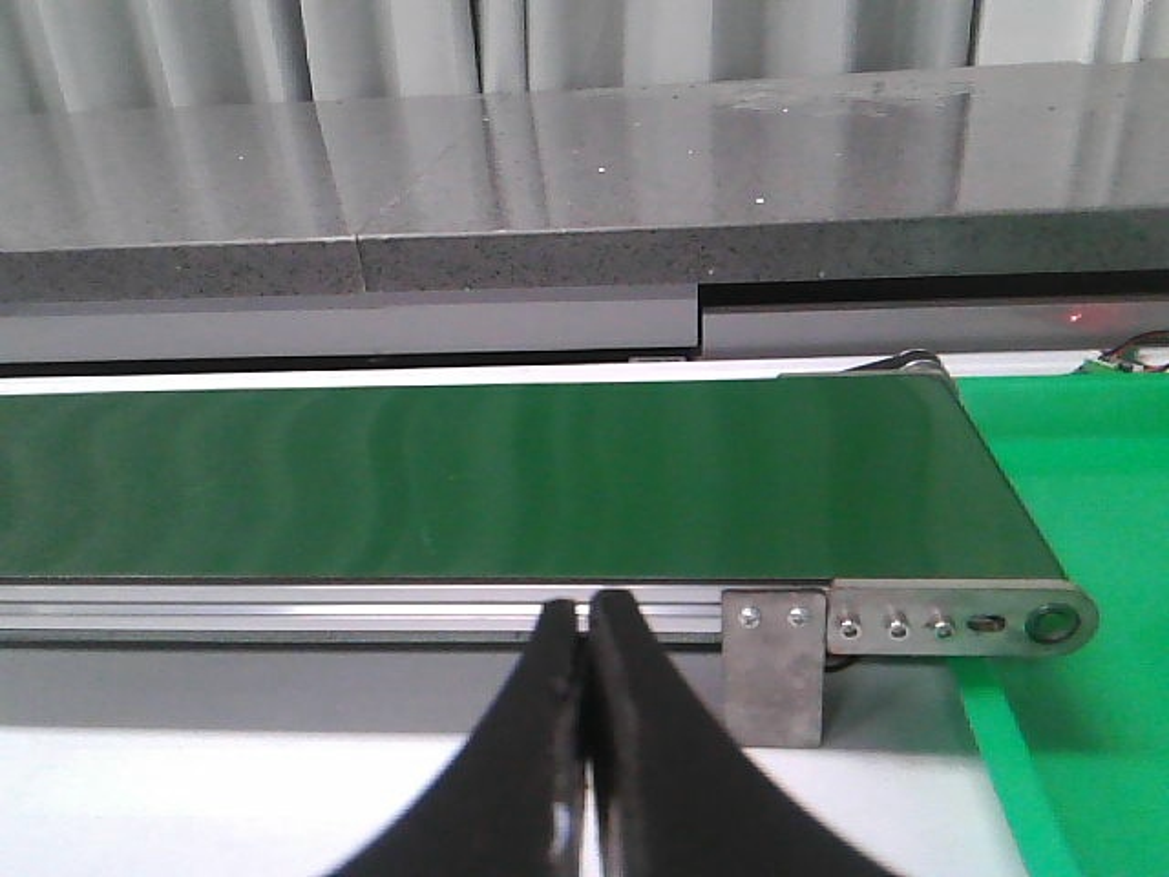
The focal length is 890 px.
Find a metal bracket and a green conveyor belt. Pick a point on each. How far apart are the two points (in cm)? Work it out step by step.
Metal bracket: pixel (773, 629), depth ≈ 30.0 cm
Green conveyor belt: pixel (1078, 750), depth ≈ 30.8 cm
Offset across the image ≈ 11.4 cm
Depth offset = 30.8 - 30.0 = 0.8 cm
Total distance = √(offset across the image² + depth offset²) = √(11.4² + 0.8²) = 11.4 cm
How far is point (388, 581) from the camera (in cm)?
31.4
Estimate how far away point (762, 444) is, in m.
0.372
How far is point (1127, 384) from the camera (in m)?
0.470
